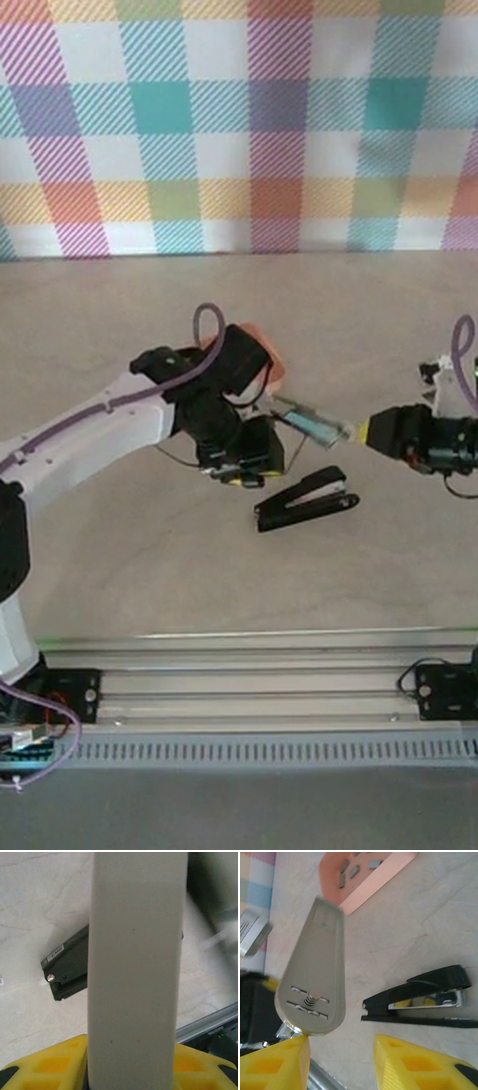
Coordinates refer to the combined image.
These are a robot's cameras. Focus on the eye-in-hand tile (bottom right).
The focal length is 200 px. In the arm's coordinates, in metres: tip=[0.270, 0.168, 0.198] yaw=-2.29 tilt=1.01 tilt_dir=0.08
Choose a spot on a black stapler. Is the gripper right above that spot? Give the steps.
Black stapler: pixel (419, 1003)
Where the gripper would land: (459, 1023)
Offset right in the image ≈ -0.046 m
Offset up in the image ≈ 0.021 m
Image right, in the arm's axes = (cos(yaw), sin(yaw)) = (cos(-2.29), sin(-2.29)) = (-0.659, -0.752)
Image up, in the arm's axes = (-sin(yaw), cos(yaw)) = (0.752, -0.659)
Move = offset right × image right + offset up × image up = -0.046 × (-0.659, -0.752) + 0.021 × (0.752, -0.659) = (0.046, 0.021) m
New position = tip + move = (0.270, 0.168) + (0.046, 0.021) = (0.316, 0.189) m
Distance to move = √(0.046² + 0.021²) = 0.051 m
Lined up (within 0.02 m)? 0.051 ≥ 0.02, so no
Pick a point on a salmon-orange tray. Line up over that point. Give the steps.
Salmon-orange tray: pixel (379, 882)
Where the gripper would land: (459, 1023)
Offset right in the image ≈ -0.092 m
Offset up in the image ≈ 0.208 m
Image right, in the arm's axes = (cos(yaw), sin(yaw)) = (cos(-2.29), sin(-2.29)) = (-0.659, -0.752)
Image up, in the arm's axes = (-sin(yaw), cos(yaw)) = (0.752, -0.659)
Move = offset right × image right + offset up × image up = -0.092 × (-0.659, -0.752) + 0.208 × (0.752, -0.659) = (0.217, -0.068) m
New position = tip + move = (0.270, 0.168) + (0.217, -0.068) = (0.487, 0.100) m
Distance to move = √(0.217² + (-0.068)²) = 0.227 m
Lined up to begin with (within 0.02 m)? 0.227 ≥ 0.02, so no
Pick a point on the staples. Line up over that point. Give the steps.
Staples: pixel (353, 872)
Where the gripper would land: (459, 1023)
Offset right in the image ≈ -0.155 m
Offset up in the image ≈ 0.267 m
Image right, in the arm's axes = (cos(yaw), sin(yaw)) = (cos(-2.29), sin(-2.29)) = (-0.659, -0.752)
Image up, in the arm's axes = (-sin(yaw), cos(yaw)) = (0.752, -0.659)
Move = offset right × image right + offset up × image up = -0.155 × (-0.659, -0.752) + 0.267 × (0.752, -0.659) = (0.303, -0.059) m
New position = tip + move = (0.270, 0.168) + (0.303, -0.059) = (0.573, 0.109) m
Distance to move = √(0.303² + (-0.059)²) = 0.309 m
Lined up to begin with (within 0.02 m)? 0.309 ≥ 0.02, so no
